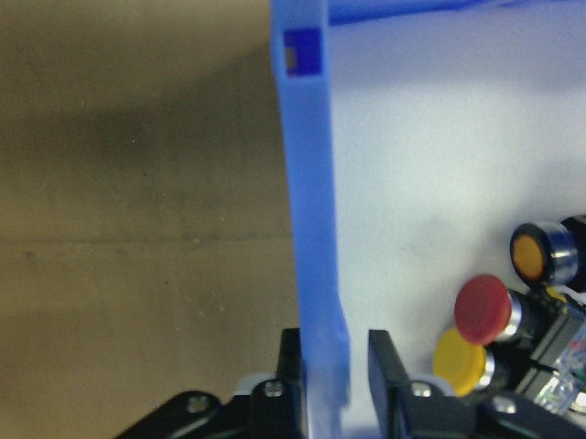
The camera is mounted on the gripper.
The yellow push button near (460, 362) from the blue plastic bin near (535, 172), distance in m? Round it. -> 0.12 m
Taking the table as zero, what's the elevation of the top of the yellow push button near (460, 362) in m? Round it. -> 0.05 m
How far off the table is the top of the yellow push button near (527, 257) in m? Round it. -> 0.04 m
